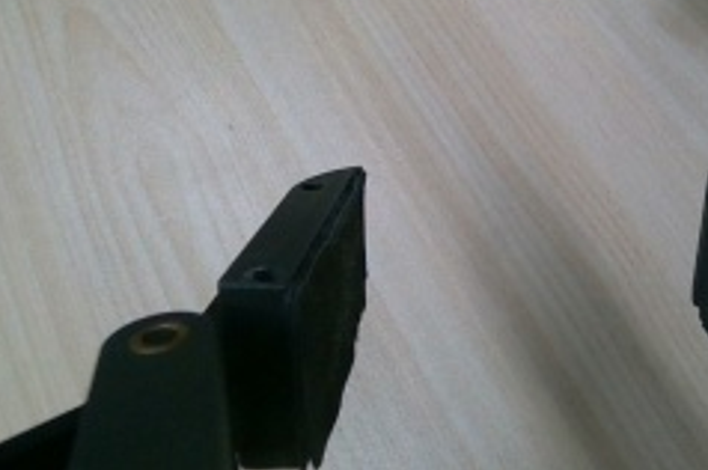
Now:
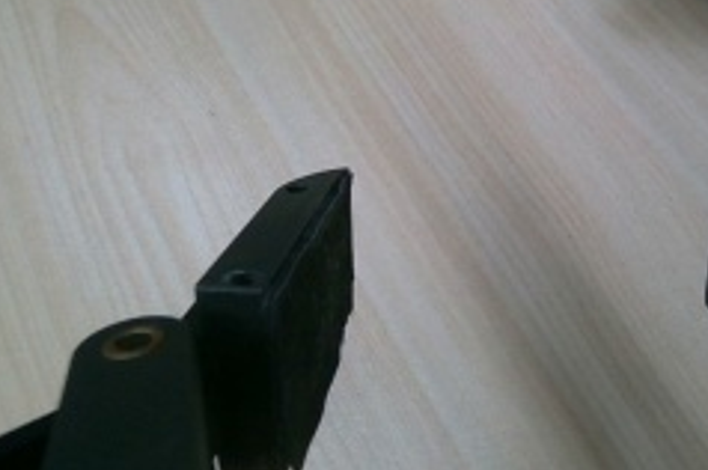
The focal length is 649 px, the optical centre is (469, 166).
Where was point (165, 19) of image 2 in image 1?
[179, 21]
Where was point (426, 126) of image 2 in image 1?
[463, 143]
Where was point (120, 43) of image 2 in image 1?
[132, 47]
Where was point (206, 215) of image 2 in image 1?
[225, 238]
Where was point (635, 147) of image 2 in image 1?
[696, 170]
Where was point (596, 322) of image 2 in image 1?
[652, 367]
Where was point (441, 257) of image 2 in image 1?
[480, 290]
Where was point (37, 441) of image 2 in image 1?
on the gripper
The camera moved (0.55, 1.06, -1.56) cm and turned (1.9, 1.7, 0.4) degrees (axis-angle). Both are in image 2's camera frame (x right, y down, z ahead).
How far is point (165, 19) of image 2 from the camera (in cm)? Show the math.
Match in image 1: (179, 21)
Lens distortion: small
With the camera's turn undone = (179, 21) rotated by (-1.9, -1.7, -0.4) degrees = (157, 44)
Shift in y = 44 - 19 = 25 px
Pixels from centre = 44 - 166 = -122 px
Depth = (focal length × move down - pixels from centre × move ahead) / shift = (649 × 1.06 - (-122) × (-1.56)) / 25 = (687.94 - 190.32) / 25 = 497.62 / 25 = 19.9 cm
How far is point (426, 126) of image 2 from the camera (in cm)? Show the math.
Match in image 1: (463, 143)
Lens distortion: small
With the camera's turn undone = (463, 143) rotated by (-1.9, -1.7, -0.4) degrees = (444, 165)
Shift in y = 165 - 126 = 39 px
Pixels from centre = 165 - 166 = -1 px
Depth = (focal length × move down - pixels from centre × move ahead) / shift = (649 × 1.06 - (-1) × (-1.56)) / 39 = (687.94 - 1.56) / 39 = 686.38 / 39 = 17.6 cm
